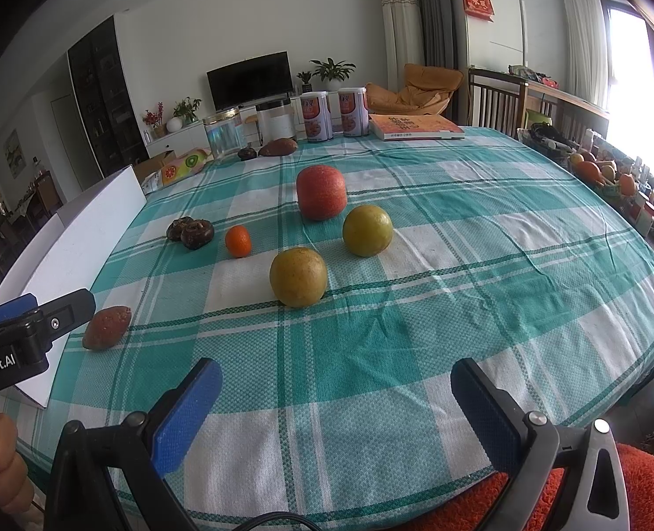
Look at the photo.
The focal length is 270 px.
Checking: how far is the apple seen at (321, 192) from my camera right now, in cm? Approximately 29.0 centimetres.
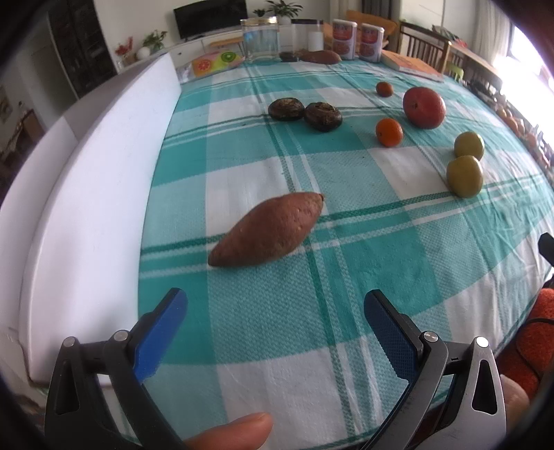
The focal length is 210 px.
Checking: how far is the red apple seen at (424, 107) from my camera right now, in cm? Approximately 20.3 centimetres.
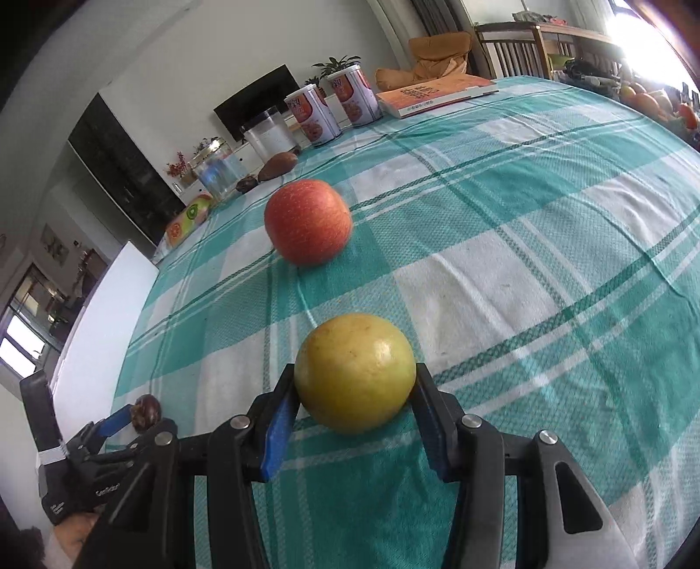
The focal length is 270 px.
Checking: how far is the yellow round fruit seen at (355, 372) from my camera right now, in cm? Approximately 8.4 centimetres.
